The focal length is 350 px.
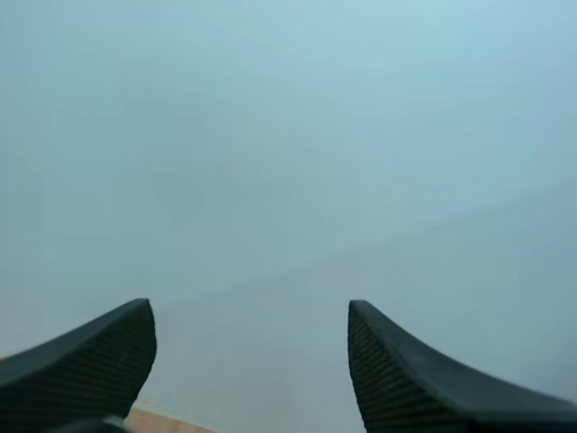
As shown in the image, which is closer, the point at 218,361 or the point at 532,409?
the point at 532,409

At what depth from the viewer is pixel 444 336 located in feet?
1.265

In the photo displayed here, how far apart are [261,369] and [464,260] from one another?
11.07 inches

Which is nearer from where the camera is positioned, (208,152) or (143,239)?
(208,152)

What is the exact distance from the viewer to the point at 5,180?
0.373 m

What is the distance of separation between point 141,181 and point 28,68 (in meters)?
0.138

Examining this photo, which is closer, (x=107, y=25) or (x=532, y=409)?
(x=532, y=409)

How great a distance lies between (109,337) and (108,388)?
0.013 metres

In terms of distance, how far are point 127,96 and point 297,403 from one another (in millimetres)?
421

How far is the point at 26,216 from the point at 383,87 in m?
0.403

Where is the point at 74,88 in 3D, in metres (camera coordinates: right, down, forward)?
(-0.199, -0.121, 0.318)

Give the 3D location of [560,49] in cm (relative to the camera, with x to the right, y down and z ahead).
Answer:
(20.0, -12.7, 25.7)

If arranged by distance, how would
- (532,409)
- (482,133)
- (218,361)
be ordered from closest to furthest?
1. (532,409)
2. (482,133)
3. (218,361)

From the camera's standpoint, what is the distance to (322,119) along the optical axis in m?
0.301

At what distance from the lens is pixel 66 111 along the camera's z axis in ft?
1.078

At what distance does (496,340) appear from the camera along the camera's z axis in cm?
37.9

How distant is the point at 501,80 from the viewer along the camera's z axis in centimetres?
27.1

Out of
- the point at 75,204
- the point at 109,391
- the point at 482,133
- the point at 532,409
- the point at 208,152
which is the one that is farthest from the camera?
the point at 75,204

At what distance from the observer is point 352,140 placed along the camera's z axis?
1.002 ft

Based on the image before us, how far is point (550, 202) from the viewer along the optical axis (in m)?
0.307

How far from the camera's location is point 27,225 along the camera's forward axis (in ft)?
1.299

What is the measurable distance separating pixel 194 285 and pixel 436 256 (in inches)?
10.45

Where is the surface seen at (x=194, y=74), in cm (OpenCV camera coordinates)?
(-8.3, -12.5, 29.9)
